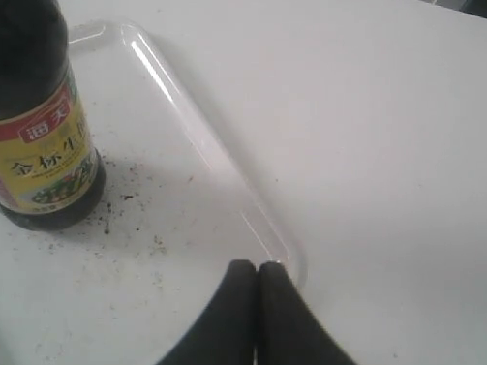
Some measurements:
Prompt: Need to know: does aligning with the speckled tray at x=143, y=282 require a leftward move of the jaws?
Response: yes

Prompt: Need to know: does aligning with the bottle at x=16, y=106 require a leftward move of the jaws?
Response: yes

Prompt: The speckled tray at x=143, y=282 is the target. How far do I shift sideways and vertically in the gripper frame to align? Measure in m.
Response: The gripper should go 0.069 m left and 0.097 m down.

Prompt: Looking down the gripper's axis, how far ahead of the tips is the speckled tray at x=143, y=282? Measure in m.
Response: Around 0.157 m forward.

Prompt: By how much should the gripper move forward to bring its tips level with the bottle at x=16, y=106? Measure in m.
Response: About 0.085 m.

